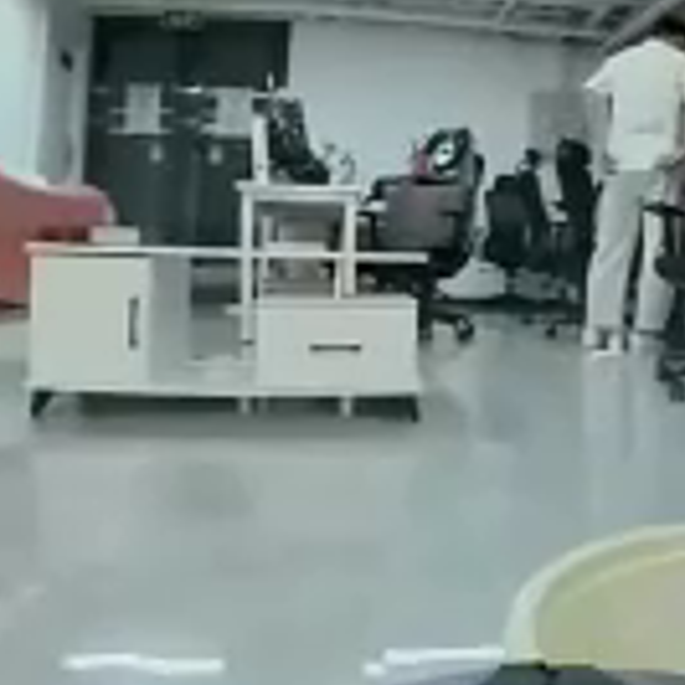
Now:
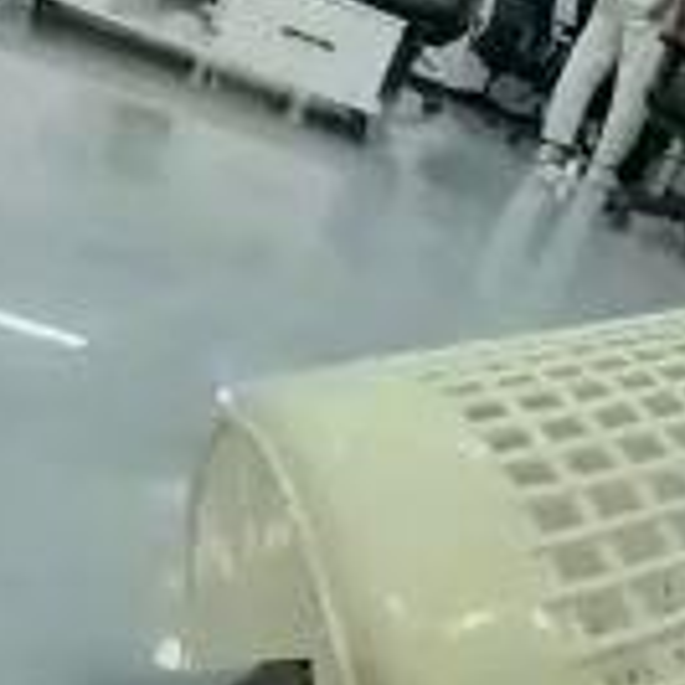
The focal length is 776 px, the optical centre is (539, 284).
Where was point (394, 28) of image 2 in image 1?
[408, 302]
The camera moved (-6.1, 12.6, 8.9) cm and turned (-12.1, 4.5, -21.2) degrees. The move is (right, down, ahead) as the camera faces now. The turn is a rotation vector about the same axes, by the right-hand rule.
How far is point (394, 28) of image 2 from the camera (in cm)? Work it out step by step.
In image 1: (408, 302)
Lens distortion: too large to triangulate
Estimated depth ≈ 181.0 cm
